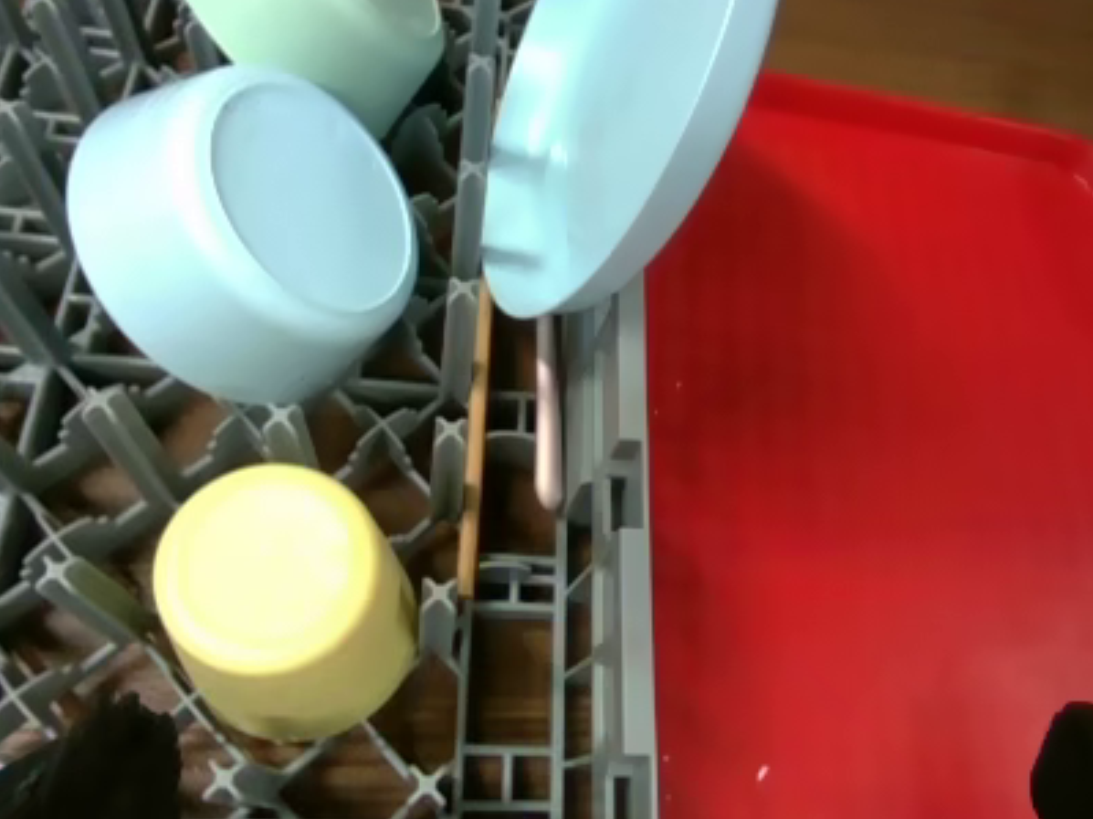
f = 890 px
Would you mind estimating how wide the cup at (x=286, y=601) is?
5.8 centimeters
